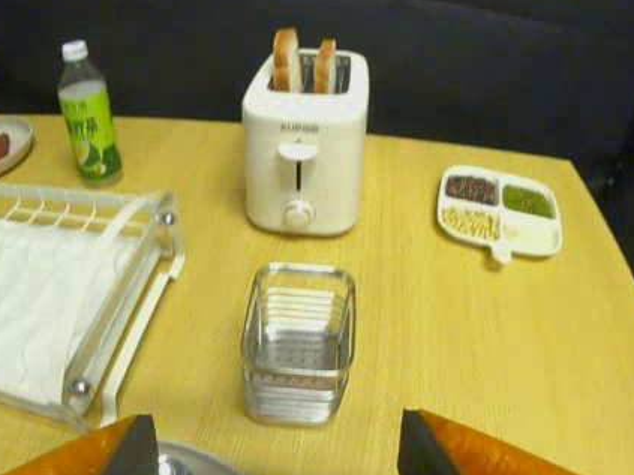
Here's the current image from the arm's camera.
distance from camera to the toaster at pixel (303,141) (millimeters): 439
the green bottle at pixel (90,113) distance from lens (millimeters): 510
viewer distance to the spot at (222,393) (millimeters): 351
